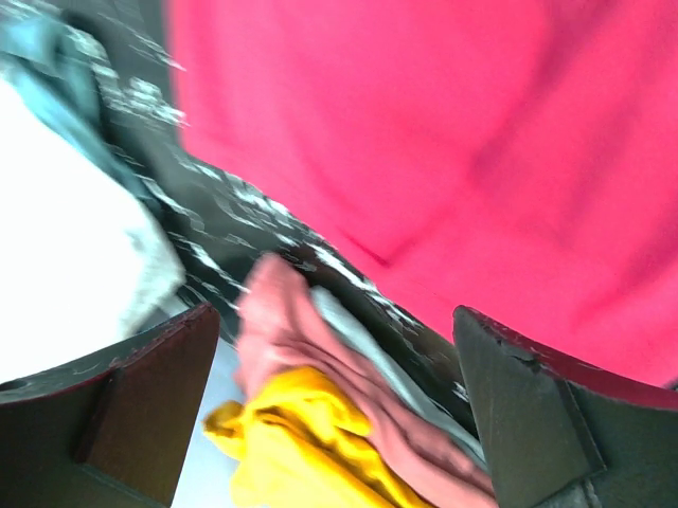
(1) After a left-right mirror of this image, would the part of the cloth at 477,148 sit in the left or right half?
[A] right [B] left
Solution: [B] left
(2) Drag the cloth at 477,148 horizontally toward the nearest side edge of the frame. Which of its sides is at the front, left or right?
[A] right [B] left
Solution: [A] right
